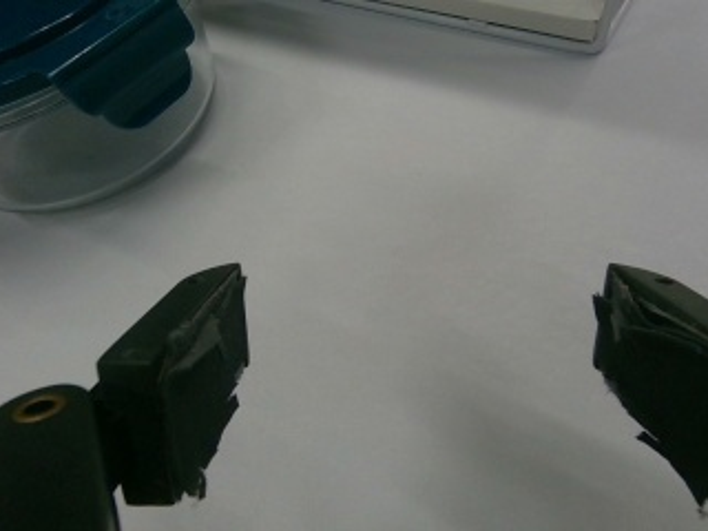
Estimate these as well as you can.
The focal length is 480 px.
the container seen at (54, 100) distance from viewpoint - 17 cm
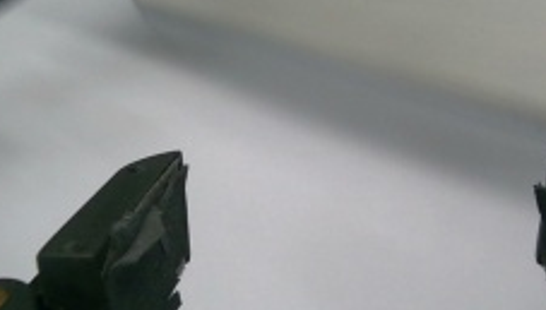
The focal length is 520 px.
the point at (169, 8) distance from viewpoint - 40 cm
